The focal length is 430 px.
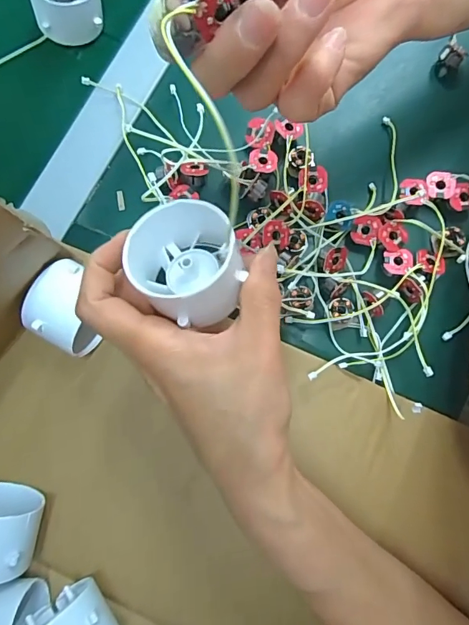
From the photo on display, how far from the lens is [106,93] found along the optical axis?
0.312 meters

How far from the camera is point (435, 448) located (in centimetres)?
27.8

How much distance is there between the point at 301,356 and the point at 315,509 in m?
0.103

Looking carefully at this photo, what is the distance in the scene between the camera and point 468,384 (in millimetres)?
287

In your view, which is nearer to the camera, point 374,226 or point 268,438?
point 268,438

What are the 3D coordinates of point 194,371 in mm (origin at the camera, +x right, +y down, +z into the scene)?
(-17, 24, 176)

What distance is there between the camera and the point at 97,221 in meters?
0.304

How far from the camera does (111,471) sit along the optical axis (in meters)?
0.264

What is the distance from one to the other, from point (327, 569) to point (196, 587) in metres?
0.121

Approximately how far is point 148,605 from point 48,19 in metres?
0.400

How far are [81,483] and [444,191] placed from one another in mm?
304

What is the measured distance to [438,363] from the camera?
289 millimetres

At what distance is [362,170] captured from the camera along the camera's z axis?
1.017 ft

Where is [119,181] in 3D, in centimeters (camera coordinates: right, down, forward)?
(-8.4, -9.4, 30.8)

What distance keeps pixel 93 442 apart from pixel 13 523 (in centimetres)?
5.9

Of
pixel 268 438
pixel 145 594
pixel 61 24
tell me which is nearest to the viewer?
pixel 268 438

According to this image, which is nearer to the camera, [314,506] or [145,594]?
[314,506]

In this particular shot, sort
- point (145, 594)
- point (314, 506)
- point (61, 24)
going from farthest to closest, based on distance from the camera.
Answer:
point (61, 24), point (145, 594), point (314, 506)

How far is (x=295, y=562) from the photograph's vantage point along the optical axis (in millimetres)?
182

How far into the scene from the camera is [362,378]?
0.278 meters

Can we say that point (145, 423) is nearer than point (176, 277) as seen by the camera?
No

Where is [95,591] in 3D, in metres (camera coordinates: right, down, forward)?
(-0.078, 0.156, 0.241)

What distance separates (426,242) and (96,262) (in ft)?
0.734
